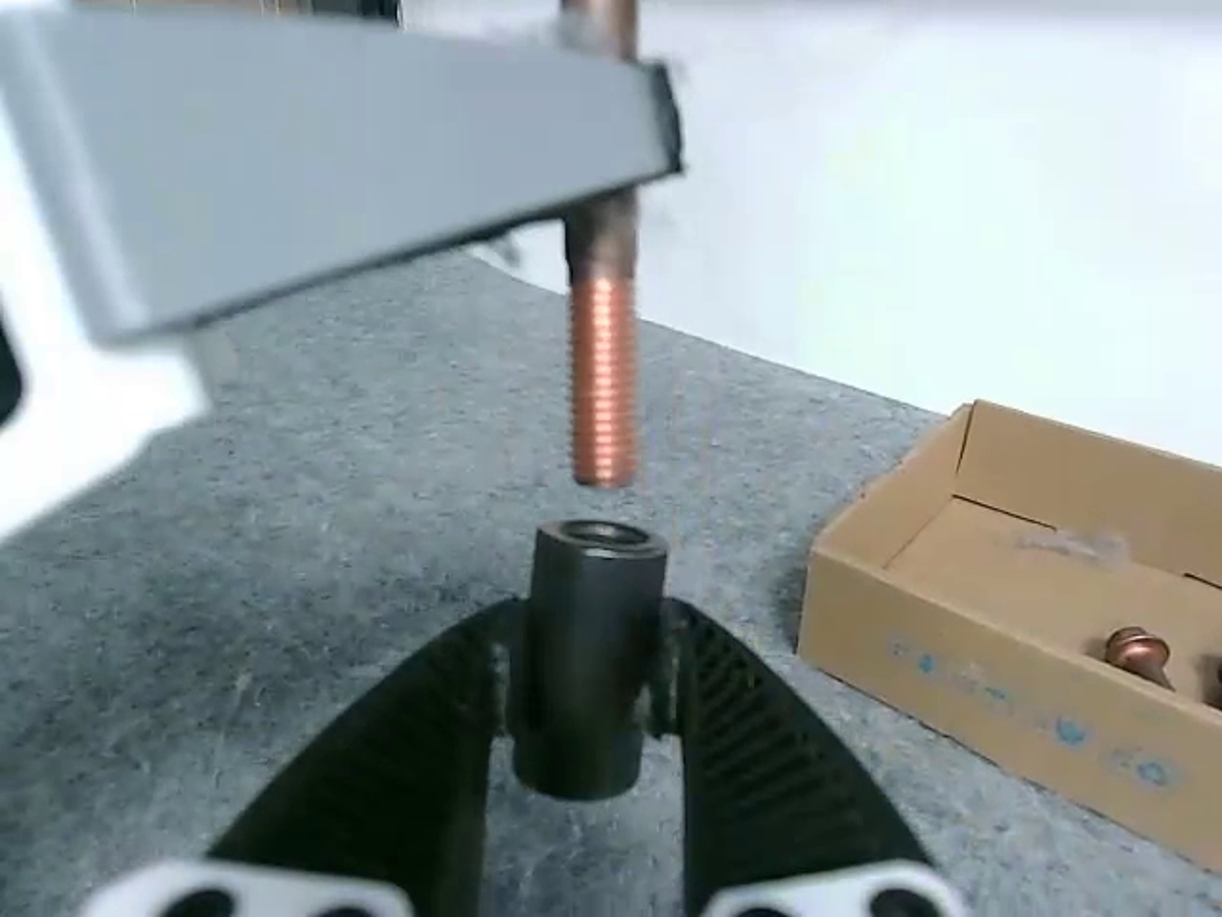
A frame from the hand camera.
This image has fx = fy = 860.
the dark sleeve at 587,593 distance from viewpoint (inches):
4.7
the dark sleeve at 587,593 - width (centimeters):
2.4
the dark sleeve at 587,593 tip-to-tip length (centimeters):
4.0
